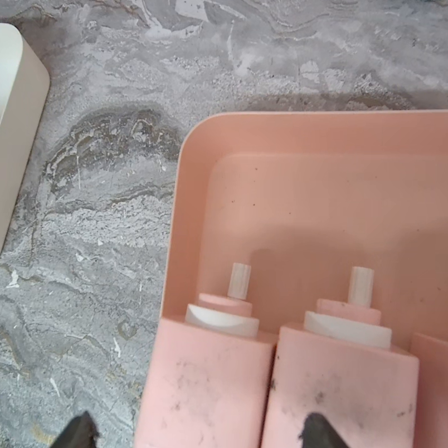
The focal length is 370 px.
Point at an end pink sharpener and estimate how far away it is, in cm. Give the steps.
Position in the image: (202, 381)
Opposite edges: (148, 372), (267, 390)
Size in pixels = √((267 − 148)² + (390 − 372)²) = 120 px
Physical size ≈ 5.2 cm
Depth = focal length × physical size ÷ size in pixels = 370 × 5.2 ÷ 120 = 16.0 cm
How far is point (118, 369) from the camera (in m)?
0.25
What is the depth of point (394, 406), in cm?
13.6
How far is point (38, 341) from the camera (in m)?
0.28
